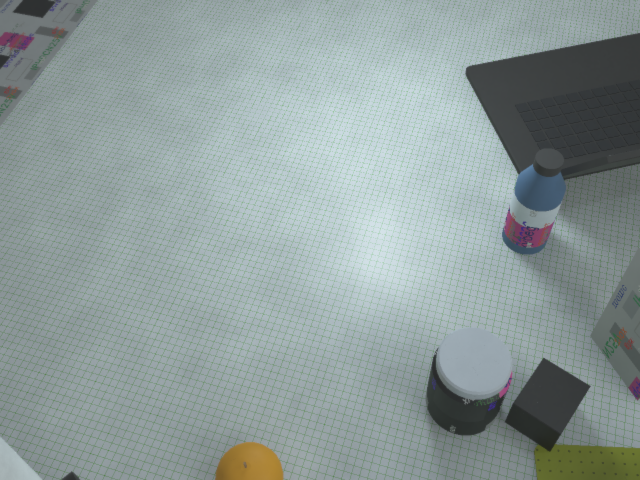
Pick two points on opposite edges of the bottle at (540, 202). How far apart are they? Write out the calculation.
Physical span ~ 5.3 cm
Edge pixels: (513, 193), (558, 208)
Apparent span = sqrt((558 - 513)**2 + (208 - 193)**2) = 47 px
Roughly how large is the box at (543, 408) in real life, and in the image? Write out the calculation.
Physical span ~ 7.7 cm
Edge pixels: (526, 436), (566, 371)
Apparent span = sqrt((566 - 526)**2 + (436 - 371)**2) = 76 px
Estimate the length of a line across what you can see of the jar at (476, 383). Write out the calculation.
Physical span ~ 7.3 cm
Edge pixels: (431, 366), (504, 395)
Apparent span = sqrt((504 - 431)**2 + (395 - 366)**2) = 79 px
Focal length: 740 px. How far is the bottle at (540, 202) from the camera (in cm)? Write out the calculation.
Depth = focal length * physical span / apparent span = 740 * 5.3 / 47 = 83.4 cm
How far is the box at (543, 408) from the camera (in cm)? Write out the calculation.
Depth = focal length * physical span / apparent span = 740 * 7.7 / 76 = 75.0 cm
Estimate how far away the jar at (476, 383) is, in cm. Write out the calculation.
Depth = focal length * physical span / apparent span = 740 * 7.3 / 79 = 68.4 cm
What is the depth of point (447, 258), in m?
0.892
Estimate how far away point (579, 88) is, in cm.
103.9
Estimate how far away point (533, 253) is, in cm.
89.0
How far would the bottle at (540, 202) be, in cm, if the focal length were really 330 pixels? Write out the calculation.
Depth = focal length * physical span / apparent span = 330 * 5.3 / 47 = 37.2 cm
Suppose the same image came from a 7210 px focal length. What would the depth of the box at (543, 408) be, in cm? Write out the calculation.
Depth = focal length * physical span / apparent span = 7210 * 7.7 / 76 = 730.5 cm
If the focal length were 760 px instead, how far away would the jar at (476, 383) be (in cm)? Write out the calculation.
Depth = focal length * physical span / apparent span = 760 * 7.3 / 79 = 70.2 cm
